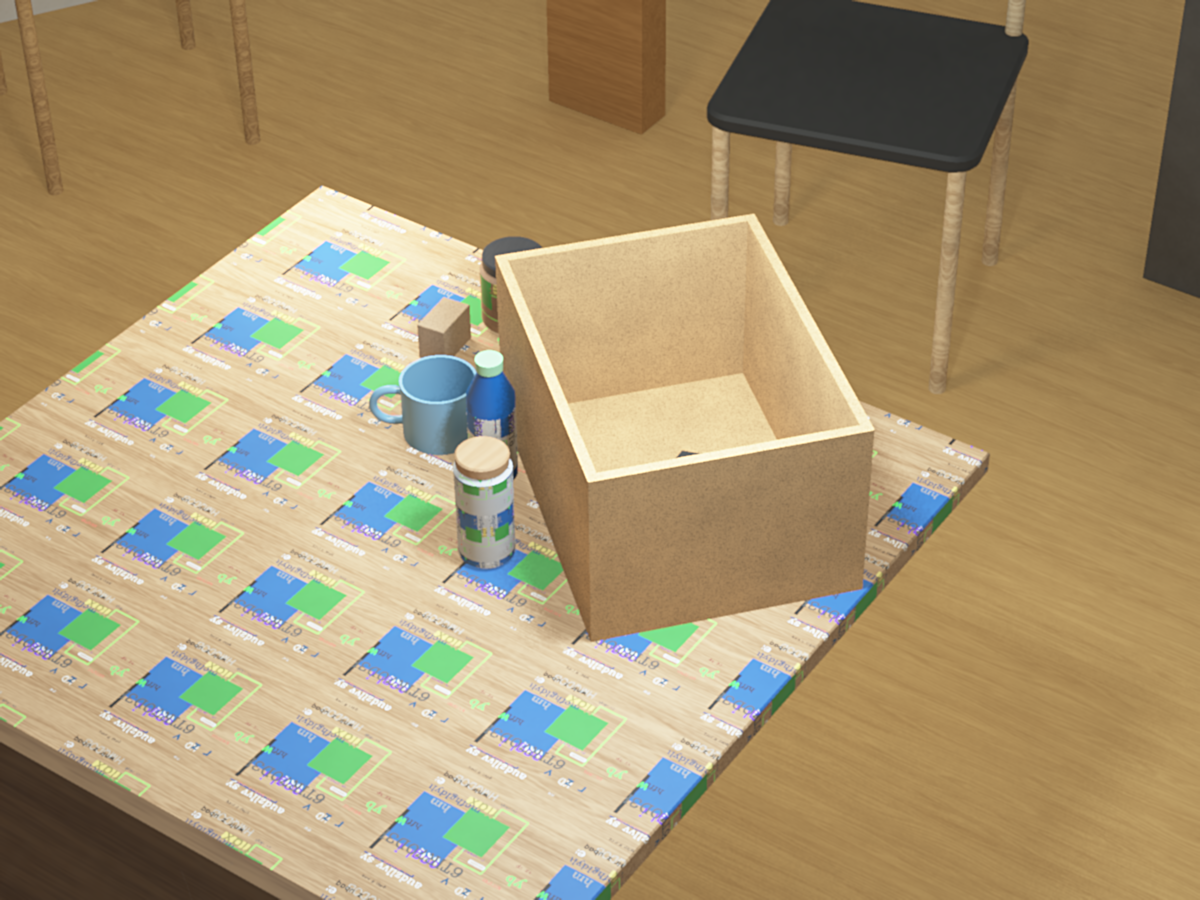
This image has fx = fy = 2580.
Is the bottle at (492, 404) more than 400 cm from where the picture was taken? No
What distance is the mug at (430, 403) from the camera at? 288 cm
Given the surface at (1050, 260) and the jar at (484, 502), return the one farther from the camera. The surface at (1050, 260)
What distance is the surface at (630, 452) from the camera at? 293 cm
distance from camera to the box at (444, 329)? 303 cm
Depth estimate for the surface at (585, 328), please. 293 cm
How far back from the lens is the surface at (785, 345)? 284 cm
